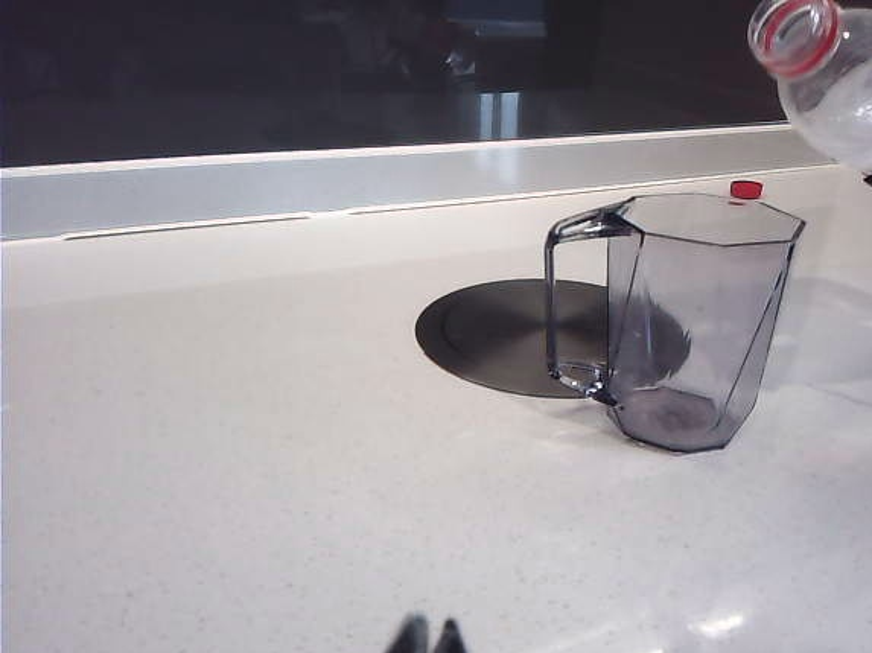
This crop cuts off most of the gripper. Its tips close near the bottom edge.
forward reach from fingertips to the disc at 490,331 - 32.2 cm
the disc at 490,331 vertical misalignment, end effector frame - down by 10.9 cm
